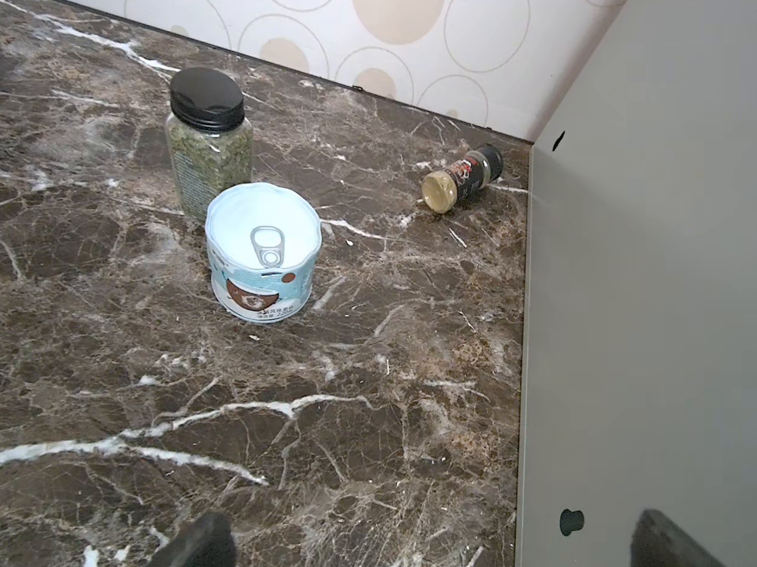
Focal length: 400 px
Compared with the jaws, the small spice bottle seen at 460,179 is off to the right.
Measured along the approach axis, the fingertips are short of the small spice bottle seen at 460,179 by 14.6 in.
